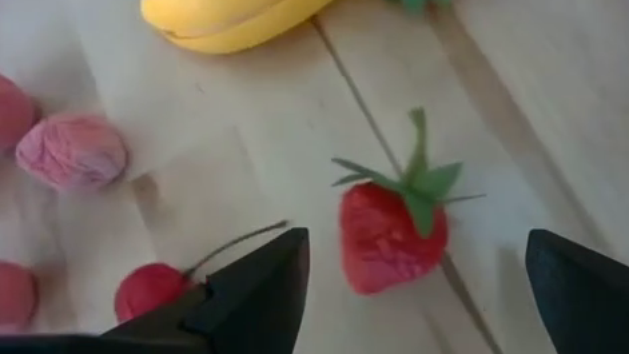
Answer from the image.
**Question:** in the frame, does the loose strawberry at pixel (393,229) sit left or right of the cherry at pixel (152,289)?
**Answer:** right

**Question:** Which direction in the image, down or up, should the cherry at pixel (152,289) be moved toward the loose strawberry at pixel (393,229)?
**Answer:** up

